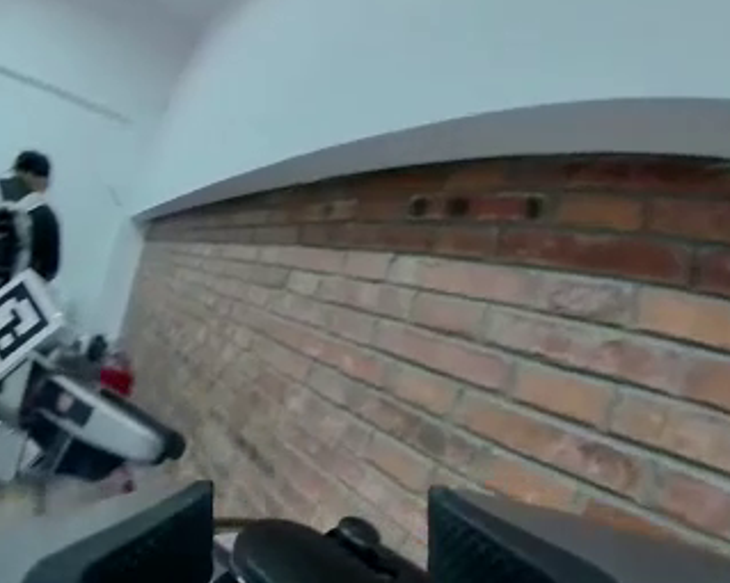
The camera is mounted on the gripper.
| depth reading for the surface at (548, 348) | 387mm |
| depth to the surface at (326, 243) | 739mm |
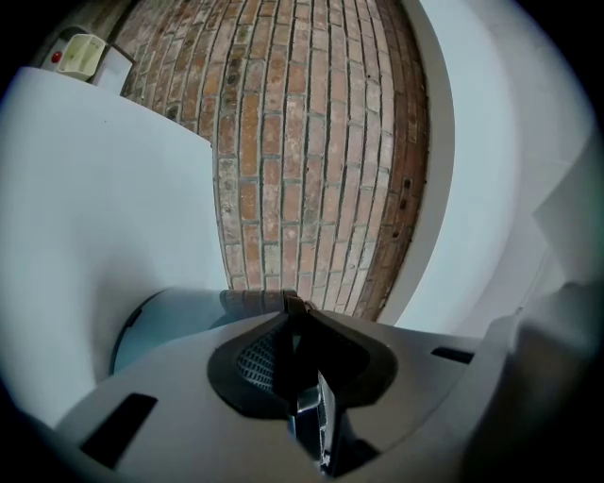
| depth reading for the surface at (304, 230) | 417mm |
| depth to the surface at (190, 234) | 235mm |
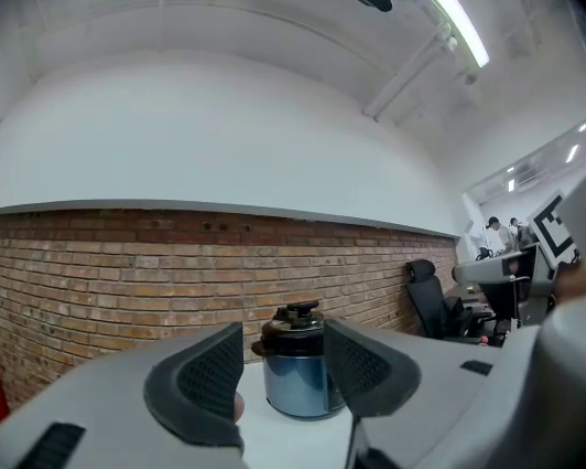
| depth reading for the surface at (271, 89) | 1032mm |
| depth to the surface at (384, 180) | 1192mm |
